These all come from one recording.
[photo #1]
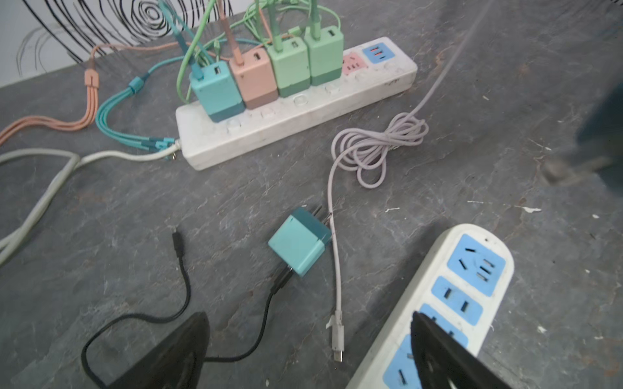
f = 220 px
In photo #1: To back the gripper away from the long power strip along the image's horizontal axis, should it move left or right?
left
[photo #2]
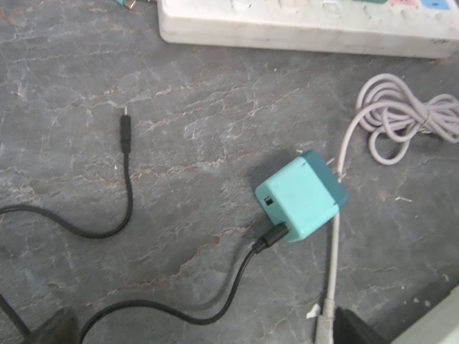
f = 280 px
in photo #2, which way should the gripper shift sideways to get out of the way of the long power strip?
left
